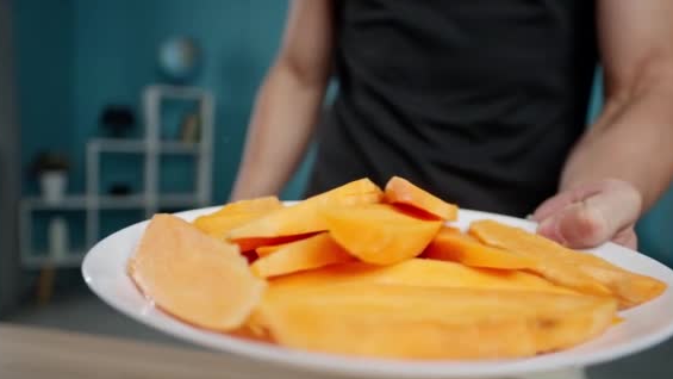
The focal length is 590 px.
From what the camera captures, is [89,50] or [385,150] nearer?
[385,150]

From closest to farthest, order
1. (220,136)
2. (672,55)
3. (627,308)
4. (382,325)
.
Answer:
(382,325) < (627,308) < (672,55) < (220,136)

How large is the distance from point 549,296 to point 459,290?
0.04m

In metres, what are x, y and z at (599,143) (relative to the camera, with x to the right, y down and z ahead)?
(0.28, -0.05, 0.62)

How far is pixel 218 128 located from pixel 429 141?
7.04 ft

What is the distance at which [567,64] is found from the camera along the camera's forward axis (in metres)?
0.71

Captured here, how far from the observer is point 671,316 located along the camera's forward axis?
0.26 m

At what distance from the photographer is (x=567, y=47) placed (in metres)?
0.70

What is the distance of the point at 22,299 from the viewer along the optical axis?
218 cm

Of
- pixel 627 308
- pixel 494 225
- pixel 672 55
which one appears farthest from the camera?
pixel 672 55

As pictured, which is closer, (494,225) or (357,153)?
(494,225)

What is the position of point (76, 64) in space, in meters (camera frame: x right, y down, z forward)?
(-1.22, -0.59, 2.79)

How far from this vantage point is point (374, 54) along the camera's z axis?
0.77 m

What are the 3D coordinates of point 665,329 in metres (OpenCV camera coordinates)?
(0.14, 0.06, 0.24)

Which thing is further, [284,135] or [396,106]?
[284,135]

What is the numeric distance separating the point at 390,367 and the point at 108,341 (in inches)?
9.2

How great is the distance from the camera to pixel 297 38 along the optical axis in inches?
35.6

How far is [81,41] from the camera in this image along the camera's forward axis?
2788 mm

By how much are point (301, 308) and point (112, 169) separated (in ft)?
9.00

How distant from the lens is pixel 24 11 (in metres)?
2.51

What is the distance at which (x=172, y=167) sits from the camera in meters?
2.81

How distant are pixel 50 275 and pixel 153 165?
619 mm

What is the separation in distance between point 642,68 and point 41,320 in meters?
1.93
